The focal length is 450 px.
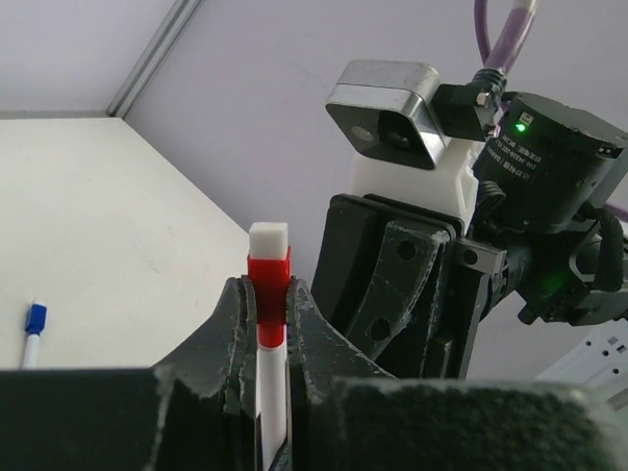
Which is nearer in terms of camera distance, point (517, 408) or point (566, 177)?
point (517, 408)

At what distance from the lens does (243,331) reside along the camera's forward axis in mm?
98

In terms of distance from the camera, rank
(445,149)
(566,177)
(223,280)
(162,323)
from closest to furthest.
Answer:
(445,149)
(566,177)
(162,323)
(223,280)

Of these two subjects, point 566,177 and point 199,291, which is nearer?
point 566,177

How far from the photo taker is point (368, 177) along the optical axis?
211mm

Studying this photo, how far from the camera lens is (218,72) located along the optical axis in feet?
2.70

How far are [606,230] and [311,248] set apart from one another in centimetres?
63.8

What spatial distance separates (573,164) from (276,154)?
2.190 feet

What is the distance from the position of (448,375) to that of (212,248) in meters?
0.54

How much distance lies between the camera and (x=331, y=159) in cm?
83.2

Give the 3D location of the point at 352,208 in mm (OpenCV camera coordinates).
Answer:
(16, -12, 198)

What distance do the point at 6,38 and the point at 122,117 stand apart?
13.35 inches

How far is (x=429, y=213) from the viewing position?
0.20 meters

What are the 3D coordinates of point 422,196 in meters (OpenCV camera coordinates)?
(0.046, -0.017, 0.198)

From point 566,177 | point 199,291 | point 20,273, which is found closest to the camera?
point 566,177

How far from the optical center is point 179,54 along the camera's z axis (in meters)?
0.83

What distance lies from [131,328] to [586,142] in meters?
0.42

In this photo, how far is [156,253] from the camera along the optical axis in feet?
1.91

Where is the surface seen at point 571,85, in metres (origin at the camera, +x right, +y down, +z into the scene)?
(0.388, -0.226, 0.708)

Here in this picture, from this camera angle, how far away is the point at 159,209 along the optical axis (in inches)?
26.44

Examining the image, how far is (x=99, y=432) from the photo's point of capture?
0.03 m

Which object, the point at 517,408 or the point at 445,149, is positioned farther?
the point at 445,149

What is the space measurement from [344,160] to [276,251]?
2.339 ft
